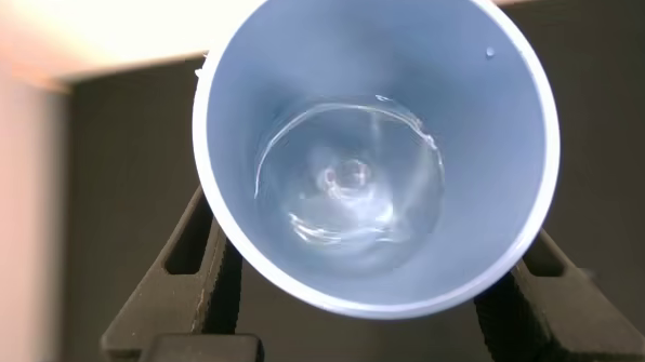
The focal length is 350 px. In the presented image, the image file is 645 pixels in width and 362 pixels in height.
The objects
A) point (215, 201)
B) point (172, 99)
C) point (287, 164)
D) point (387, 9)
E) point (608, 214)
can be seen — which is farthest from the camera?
point (172, 99)

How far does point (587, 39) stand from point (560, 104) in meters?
0.085

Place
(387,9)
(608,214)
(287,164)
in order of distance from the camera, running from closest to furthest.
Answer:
(387,9)
(287,164)
(608,214)

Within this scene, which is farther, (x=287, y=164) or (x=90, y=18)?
(x=90, y=18)

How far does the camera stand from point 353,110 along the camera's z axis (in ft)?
0.425

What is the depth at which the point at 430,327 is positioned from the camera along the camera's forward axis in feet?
1.003

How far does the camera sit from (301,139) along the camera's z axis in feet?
0.437

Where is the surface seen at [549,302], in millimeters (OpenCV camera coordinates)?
(48, 26, 74)

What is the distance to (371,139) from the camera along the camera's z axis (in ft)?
0.435

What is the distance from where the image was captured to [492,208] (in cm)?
8.5

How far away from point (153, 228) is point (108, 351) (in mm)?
320

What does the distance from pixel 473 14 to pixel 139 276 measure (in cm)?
36.3

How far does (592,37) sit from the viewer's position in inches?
14.56

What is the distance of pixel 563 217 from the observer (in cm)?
31.9

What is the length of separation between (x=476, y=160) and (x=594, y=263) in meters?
0.296

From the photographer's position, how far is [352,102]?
0.420 feet

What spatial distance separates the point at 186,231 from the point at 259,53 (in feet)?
0.162

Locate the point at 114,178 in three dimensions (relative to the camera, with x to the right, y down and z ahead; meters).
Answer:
(-0.227, -0.002, 0.374)

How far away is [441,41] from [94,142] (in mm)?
414

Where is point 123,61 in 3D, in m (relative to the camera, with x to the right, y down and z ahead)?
(-0.227, -0.137, 0.395)

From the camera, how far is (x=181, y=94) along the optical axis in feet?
1.305

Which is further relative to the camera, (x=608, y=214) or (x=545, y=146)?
(x=608, y=214)

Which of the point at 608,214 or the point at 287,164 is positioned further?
the point at 608,214
